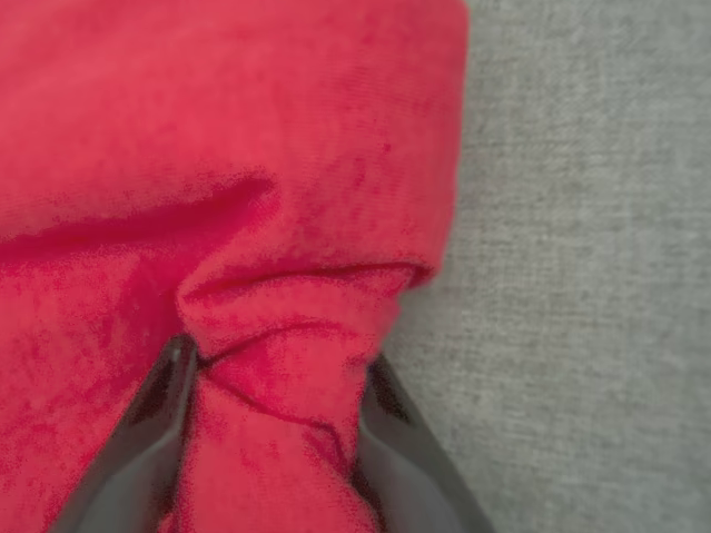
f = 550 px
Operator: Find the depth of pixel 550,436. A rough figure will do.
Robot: Roughly 4 in.
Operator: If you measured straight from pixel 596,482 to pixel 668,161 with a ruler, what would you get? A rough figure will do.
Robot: 2 in or so.
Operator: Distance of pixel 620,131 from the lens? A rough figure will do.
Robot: 4 in, roughly.
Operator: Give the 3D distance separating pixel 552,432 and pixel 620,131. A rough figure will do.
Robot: 2 in
